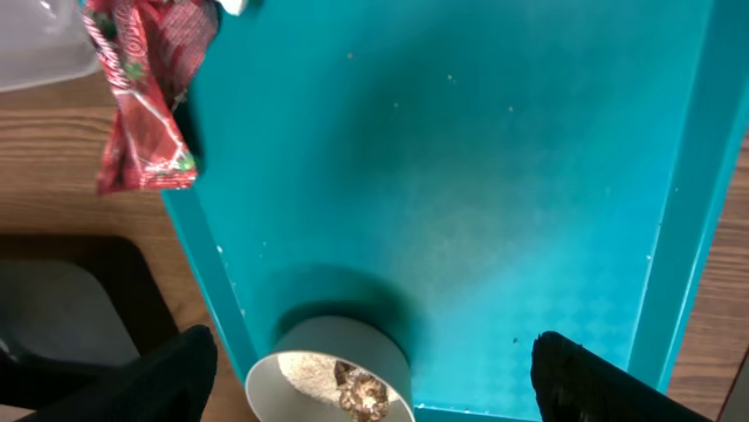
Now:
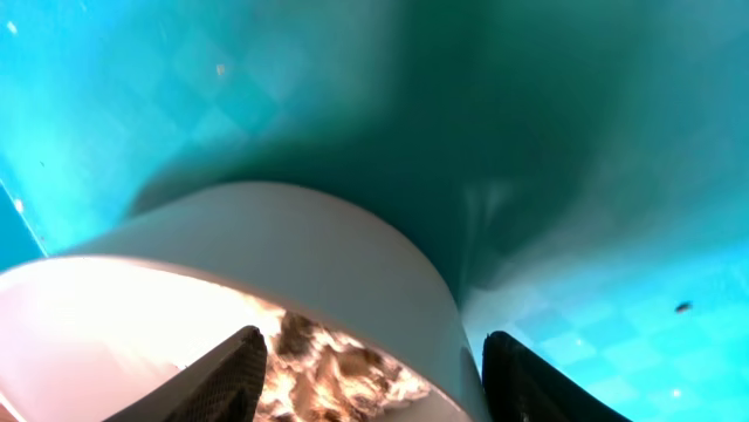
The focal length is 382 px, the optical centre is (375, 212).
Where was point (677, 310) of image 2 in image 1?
[513, 342]
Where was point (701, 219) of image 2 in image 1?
[505, 308]
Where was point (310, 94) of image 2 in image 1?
[364, 273]
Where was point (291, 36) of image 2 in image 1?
[357, 258]
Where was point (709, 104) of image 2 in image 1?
[491, 275]
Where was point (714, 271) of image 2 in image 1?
[518, 326]
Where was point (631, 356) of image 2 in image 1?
[504, 362]
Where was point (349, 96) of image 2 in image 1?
[377, 274]
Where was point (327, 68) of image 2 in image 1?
[369, 266]
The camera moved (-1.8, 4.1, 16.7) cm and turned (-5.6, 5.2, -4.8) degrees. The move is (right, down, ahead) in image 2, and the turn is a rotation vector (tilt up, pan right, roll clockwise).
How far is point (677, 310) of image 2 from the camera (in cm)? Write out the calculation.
Same point in image 1: (513, 342)
Lens distortion: small
Without the rotation = (513, 342) rotated by (5.6, -5.2, 4.8) degrees = (463, 308)
Shift in x = 463 - 677 = -214 px
Pixels from centre = 463 - 375 = 88 px
Depth = (focal length · move right - pixels from centre · move ahead) / shift = (382 · (-1.8) - 88 · 16.7) / (-214) = (-687.6 - 1469.6) / (-214) = -2157.2 / (-214) = 10.1 cm
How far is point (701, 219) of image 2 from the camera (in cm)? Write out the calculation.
Same point in image 1: (505, 308)
Lens distortion: small
Without the rotation = (505, 308) rotated by (5.6, -5.2, 4.8) degrees = (459, 276)
Shift in x = 459 - 701 = -242 px
Pixels from centre = 459 - 375 = 84 px
Depth = (focal length · move right - pixels from centre · move ahead) / shift = (382 · (-1.8) - 84 · 16.7) / (-242) = (-687.6 - 1402.8) / (-242) = -2090.4 / (-242) = 8.6 cm
